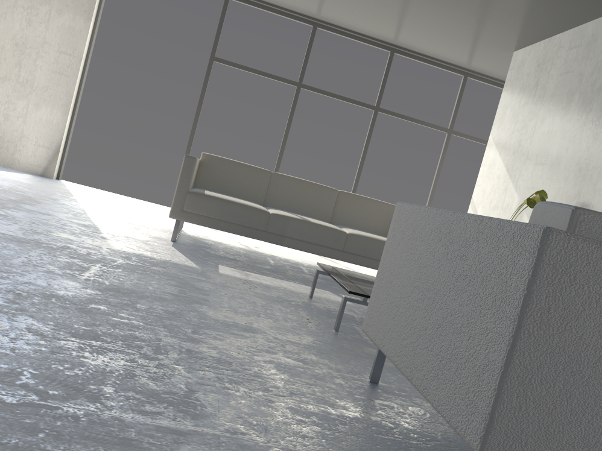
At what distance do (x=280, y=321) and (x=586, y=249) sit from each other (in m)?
1.45

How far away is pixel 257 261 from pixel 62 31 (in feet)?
11.9

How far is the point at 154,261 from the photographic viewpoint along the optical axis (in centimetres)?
277

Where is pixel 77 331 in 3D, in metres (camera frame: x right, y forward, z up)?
(-0.62, 1.49, -0.30)

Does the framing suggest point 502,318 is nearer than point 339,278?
Yes

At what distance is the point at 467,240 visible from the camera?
1.21 m

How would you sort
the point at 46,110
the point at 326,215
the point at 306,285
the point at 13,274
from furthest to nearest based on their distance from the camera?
the point at 46,110
the point at 326,215
the point at 306,285
the point at 13,274

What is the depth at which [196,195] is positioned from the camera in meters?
3.59

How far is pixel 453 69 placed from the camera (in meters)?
6.42

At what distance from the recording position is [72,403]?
1.09 m

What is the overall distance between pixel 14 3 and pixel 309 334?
519 centimetres

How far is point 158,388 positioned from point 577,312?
3.02ft

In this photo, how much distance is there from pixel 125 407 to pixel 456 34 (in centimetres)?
521

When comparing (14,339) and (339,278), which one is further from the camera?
(339,278)

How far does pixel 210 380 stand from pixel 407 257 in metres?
0.64

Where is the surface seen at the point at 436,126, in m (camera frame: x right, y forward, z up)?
(1.63, 6.46, 1.20)

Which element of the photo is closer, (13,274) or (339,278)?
(13,274)

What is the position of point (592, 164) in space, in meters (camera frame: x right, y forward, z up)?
(2.12, 3.89, 0.44)

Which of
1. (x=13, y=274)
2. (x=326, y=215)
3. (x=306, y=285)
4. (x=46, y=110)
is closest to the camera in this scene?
(x=13, y=274)

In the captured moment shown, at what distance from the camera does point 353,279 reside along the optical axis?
2.69 m

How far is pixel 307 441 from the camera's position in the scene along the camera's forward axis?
121cm

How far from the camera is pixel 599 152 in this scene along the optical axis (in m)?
3.85

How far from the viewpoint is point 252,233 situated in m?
3.68
